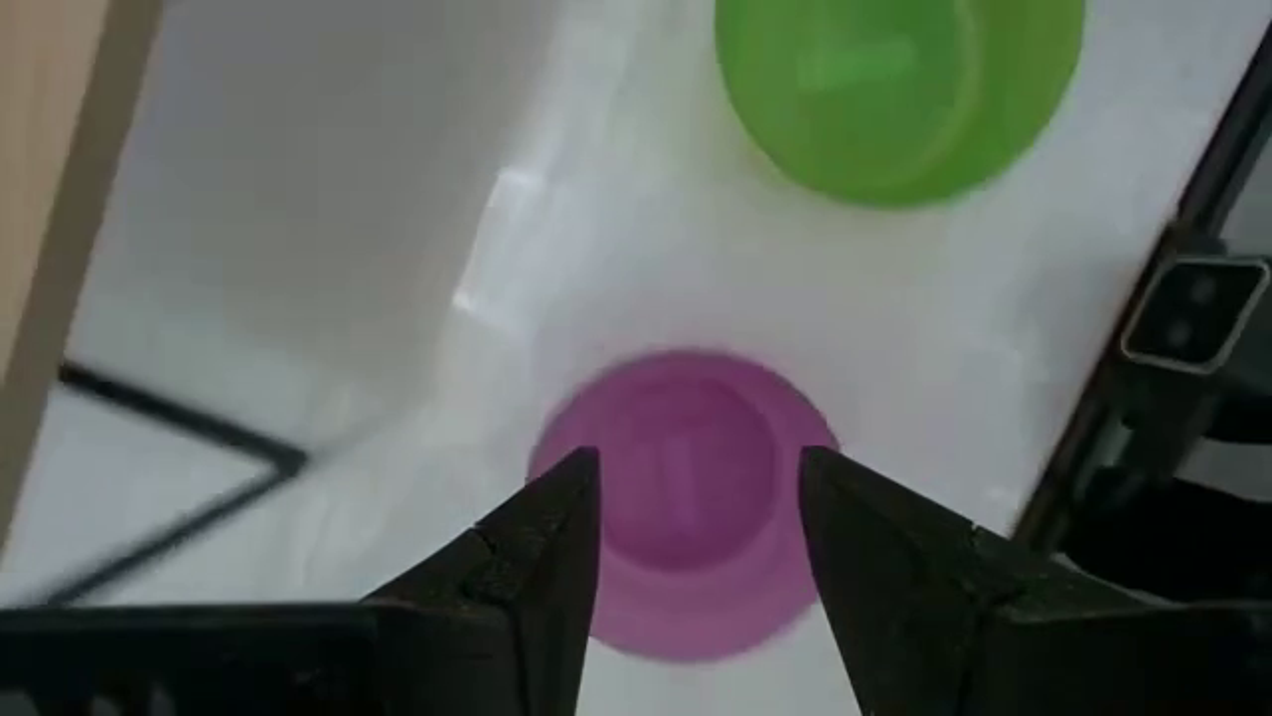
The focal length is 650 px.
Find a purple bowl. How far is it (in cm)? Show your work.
Location: (684, 496)
Edges: (641, 356), (758, 645)
Size in the image = √((758 - 641)² + (645 - 356)²) = 312 px
Actual size ≈ 12.6 cm
Depth = focal length × actual size / size in the image = 650 × 12.6 / 312 = 26.2 cm
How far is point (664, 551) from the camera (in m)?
0.272
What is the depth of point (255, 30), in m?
0.254
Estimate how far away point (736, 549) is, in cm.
27.1
